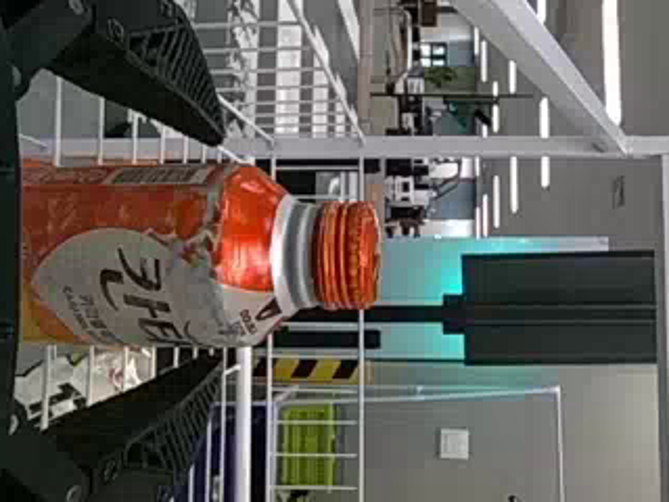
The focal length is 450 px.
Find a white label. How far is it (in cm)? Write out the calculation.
Location: (130, 298)
Endpoints: (34, 285), (241, 289)
Size in the image = sqrt((241 - 34)**2 + (289 - 285)**2) = 207 px
True size ~ 6.5 cm
Depth = focal length * true size / size in the image = 450 * 6.5 / 207 = 14.1 cm
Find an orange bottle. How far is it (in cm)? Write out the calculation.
Location: (178, 256)
Endpoints: (200, 168), (200, 344)
Size in the image = 344 - 168 = 176 px
True size ~ 5.6 cm
Depth = focal length * true size / size in the image = 450 * 5.6 / 176 = 14.3 cm
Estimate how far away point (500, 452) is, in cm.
194.6
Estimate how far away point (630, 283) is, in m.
1.286
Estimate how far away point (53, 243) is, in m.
0.136
